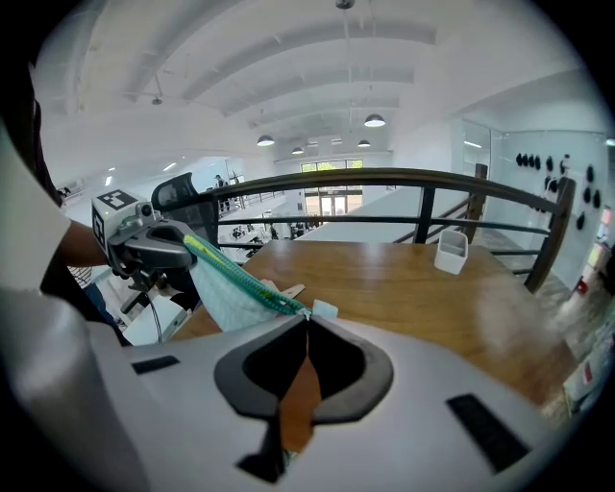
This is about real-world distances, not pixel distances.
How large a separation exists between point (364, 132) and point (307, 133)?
2386 mm

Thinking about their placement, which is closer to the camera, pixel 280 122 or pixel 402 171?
pixel 402 171

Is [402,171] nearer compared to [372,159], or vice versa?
[402,171]

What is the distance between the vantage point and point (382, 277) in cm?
36.9

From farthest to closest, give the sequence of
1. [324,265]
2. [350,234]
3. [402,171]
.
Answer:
[350,234] > [402,171] > [324,265]

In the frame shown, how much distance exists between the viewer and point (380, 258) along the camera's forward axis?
1.491ft

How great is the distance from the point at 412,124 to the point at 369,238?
13.196 feet

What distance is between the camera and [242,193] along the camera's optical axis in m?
0.786

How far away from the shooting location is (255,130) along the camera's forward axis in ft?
15.944

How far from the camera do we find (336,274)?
0.411 metres

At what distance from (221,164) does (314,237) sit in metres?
5.283

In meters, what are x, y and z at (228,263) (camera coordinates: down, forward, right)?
(0.025, 0.148, -0.086)

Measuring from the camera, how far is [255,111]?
12.124 ft

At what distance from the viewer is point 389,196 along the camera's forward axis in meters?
1.905

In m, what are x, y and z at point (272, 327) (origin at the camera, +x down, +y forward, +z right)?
(0.055, 0.083, -0.022)

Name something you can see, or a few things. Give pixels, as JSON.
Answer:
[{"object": "teal zipper", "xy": [239, 276]}]

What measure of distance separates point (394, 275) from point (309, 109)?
5.737m

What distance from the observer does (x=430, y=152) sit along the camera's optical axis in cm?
258.1
